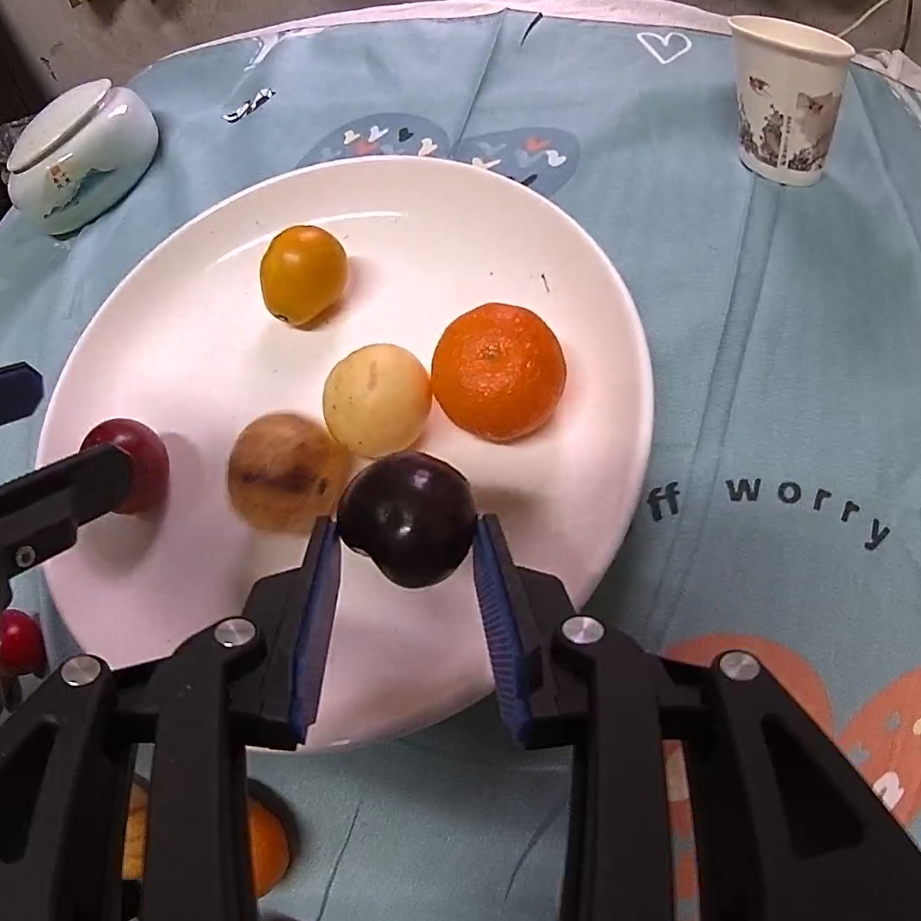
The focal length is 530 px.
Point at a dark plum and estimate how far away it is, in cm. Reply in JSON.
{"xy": [409, 521], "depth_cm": 10.6}
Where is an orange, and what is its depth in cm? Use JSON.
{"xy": [497, 383], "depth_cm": 16.1}
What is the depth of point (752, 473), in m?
0.157
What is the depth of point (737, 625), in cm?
13.4
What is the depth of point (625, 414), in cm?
15.2
